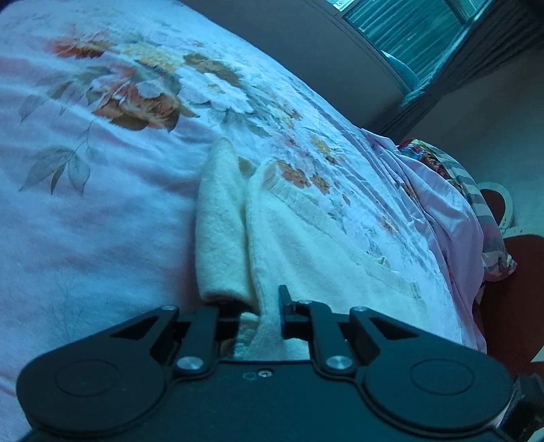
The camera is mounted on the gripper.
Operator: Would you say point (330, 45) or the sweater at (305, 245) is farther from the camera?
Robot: point (330, 45)
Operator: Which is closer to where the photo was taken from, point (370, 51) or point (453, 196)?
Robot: point (453, 196)
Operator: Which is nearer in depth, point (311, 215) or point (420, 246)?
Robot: point (311, 215)
